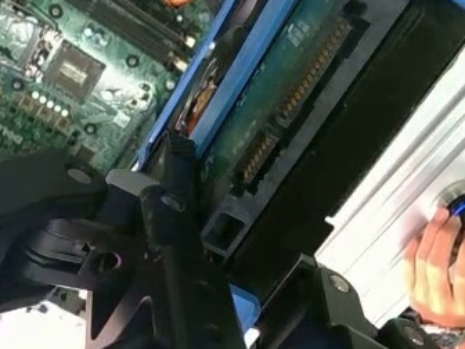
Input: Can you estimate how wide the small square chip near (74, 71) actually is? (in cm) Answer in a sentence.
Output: The small square chip near (74, 71) has a width of 4.2 centimetres.
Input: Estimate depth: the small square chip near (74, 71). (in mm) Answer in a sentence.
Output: From where the picture was taken, the small square chip near (74, 71) is about 481 millimetres away.
